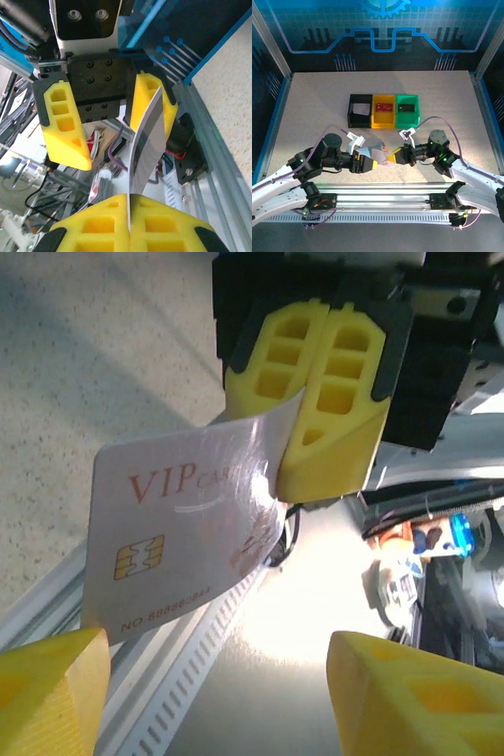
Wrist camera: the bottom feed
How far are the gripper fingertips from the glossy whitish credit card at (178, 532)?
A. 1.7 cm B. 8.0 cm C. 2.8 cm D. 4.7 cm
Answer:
C
